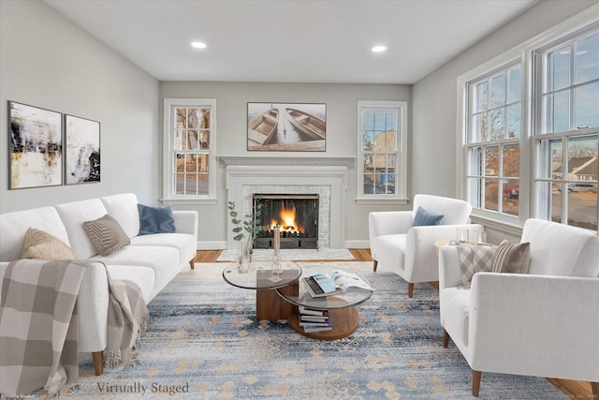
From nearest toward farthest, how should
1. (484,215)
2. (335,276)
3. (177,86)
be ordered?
(335,276)
(484,215)
(177,86)

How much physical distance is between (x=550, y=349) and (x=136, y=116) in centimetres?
473

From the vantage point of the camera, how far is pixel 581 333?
1.62m

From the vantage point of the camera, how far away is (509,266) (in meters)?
2.04

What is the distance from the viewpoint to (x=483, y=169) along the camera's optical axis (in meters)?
3.67

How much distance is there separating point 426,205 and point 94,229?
3393 mm

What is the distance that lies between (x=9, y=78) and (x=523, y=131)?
4105mm

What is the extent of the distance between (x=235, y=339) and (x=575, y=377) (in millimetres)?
1964

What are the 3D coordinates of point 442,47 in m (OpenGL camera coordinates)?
(1.57, 1.68, -3.69)

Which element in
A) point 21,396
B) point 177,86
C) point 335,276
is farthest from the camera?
point 177,86

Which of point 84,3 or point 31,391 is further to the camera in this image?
point 84,3

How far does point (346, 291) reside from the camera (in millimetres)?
2318

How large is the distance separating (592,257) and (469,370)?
0.92 metres

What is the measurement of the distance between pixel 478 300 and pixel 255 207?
390 cm

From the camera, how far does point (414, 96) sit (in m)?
5.21

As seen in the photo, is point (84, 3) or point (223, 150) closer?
point (84, 3)

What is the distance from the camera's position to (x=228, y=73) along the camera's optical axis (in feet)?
15.3

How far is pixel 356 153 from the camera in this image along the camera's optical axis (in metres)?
5.30

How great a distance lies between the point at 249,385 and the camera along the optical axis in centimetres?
187

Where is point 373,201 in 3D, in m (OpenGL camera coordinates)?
(1.18, -0.03, -5.33)

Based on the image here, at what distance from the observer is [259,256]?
4.81 meters

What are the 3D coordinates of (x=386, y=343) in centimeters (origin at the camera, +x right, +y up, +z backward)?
(60, -100, -233)
